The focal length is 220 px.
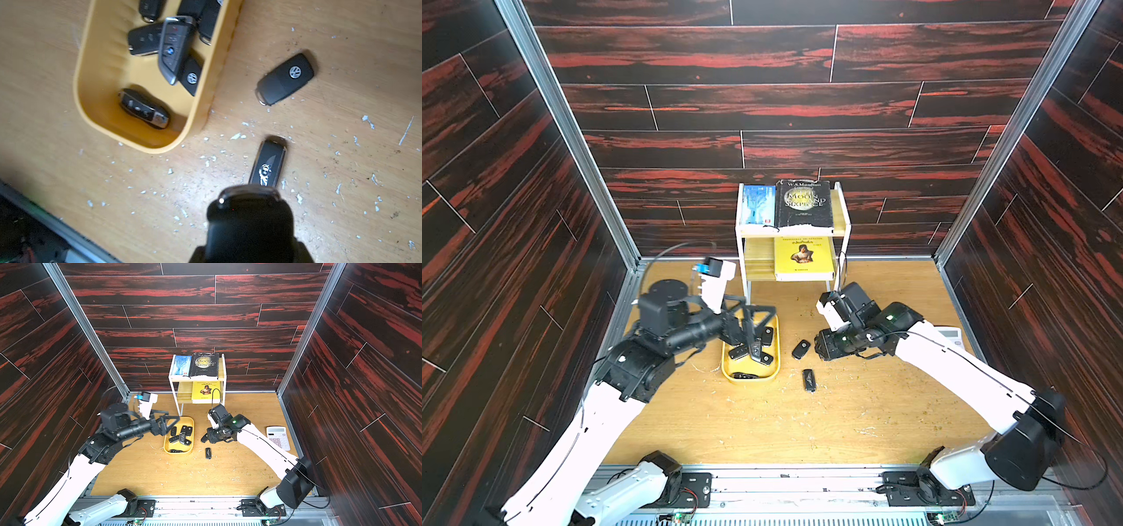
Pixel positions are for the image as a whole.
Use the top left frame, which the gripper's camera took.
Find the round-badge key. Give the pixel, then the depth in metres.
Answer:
(285,79), 0.243 metres

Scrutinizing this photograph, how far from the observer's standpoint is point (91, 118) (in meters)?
0.290

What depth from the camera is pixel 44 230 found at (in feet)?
1.332

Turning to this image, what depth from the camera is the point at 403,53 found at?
21.0 centimetres

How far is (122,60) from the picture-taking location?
33.6cm

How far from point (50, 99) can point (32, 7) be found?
0.492 ft

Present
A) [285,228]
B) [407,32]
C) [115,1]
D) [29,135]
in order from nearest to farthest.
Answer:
[285,228], [407,32], [115,1], [29,135]

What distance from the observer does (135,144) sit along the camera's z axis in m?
0.263

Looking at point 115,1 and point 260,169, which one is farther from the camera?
point 115,1

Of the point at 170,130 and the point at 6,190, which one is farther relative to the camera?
the point at 6,190

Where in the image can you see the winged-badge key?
(268, 165)

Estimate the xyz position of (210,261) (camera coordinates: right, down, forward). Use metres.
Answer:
(0.000, 0.038, 0.070)

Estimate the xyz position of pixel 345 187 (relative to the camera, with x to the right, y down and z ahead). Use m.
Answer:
(0.153, 0.060, 0.236)

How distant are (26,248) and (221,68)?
419 millimetres

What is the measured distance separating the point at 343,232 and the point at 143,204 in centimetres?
26.8

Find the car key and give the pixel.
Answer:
[249,226]

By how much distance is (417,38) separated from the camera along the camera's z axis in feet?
0.671

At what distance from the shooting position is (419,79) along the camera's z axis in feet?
0.674

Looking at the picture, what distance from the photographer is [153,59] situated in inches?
12.87

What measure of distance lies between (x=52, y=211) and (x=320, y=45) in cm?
47.5

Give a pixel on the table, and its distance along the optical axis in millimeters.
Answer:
(403, 173), 214 millimeters
